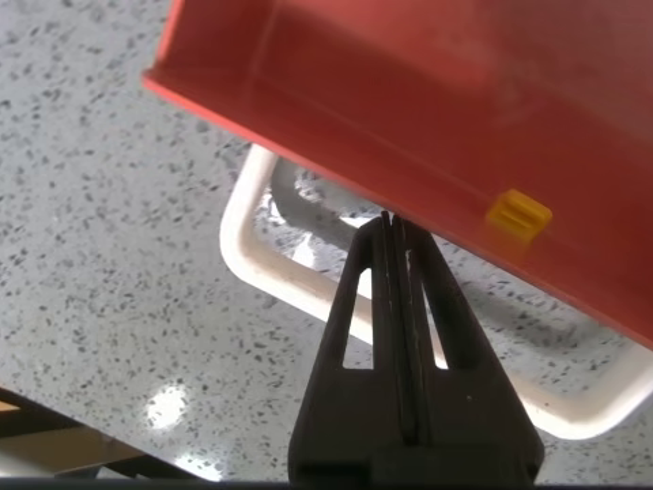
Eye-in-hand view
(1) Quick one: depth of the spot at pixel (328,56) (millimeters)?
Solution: 152 mm
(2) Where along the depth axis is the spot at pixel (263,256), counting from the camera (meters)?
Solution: 0.180 m
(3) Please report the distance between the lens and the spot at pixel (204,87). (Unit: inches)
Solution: 4.9 in
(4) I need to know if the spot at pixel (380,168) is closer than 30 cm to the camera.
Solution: Yes
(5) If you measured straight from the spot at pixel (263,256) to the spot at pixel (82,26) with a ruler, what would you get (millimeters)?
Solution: 105 mm
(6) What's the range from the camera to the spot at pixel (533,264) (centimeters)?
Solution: 12.0 cm
